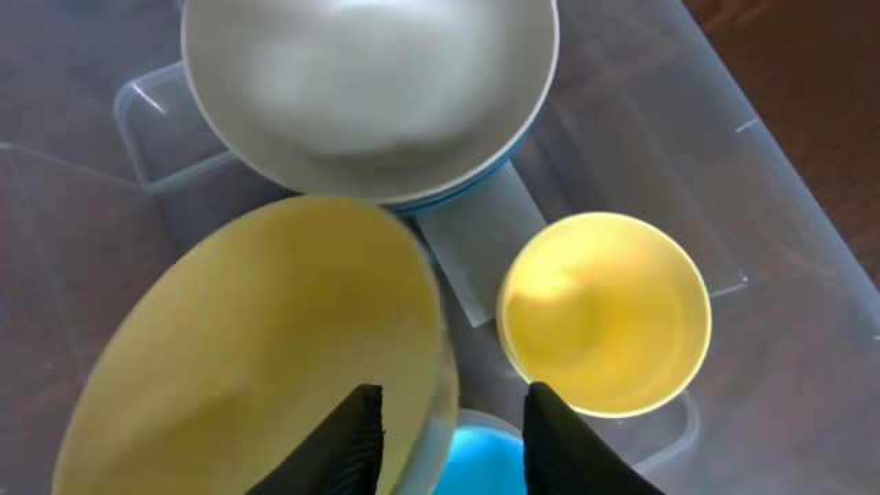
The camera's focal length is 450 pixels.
The pale yellow cup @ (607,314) sits toward which compass direction, west or east, if this photo was taken with the camera level and looking south?
=> west
Once the photo is flipped top to bottom, which side of the frame holds the pale yellow cup, right or left?
=> right
